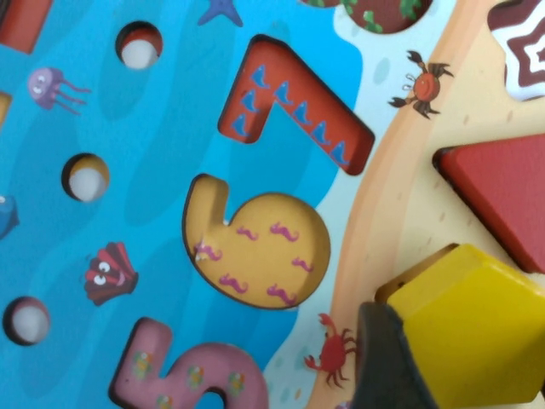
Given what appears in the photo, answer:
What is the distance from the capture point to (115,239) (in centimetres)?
13.1

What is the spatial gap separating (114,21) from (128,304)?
73 millimetres

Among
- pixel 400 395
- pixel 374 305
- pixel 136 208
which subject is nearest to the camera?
pixel 400 395

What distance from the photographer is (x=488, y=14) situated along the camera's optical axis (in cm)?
13.0

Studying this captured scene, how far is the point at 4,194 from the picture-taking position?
13.4cm

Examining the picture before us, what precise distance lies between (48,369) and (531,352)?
0.366 ft

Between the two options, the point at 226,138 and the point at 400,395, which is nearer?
the point at 400,395

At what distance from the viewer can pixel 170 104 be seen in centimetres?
13.3

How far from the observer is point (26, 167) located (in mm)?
134

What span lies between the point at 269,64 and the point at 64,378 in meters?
0.094

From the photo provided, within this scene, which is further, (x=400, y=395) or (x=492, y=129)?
(x=492, y=129)

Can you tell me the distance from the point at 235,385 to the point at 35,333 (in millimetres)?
52

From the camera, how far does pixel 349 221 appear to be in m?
0.128

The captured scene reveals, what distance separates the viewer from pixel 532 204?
0.120 metres

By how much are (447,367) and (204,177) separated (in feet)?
0.236

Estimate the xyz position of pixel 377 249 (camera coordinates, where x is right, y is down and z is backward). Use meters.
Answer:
(0.025, 0.010, -0.127)

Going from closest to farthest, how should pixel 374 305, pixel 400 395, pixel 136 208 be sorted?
pixel 400 395, pixel 374 305, pixel 136 208

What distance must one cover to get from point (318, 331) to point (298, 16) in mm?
79

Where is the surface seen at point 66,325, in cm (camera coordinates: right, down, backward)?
(-5.2, 2.9, -13.0)

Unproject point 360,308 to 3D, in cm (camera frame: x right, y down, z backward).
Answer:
(1.8, 2.1, -11.0)

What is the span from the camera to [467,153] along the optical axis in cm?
12.2

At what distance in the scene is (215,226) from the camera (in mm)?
133

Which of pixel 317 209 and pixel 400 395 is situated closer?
pixel 400 395
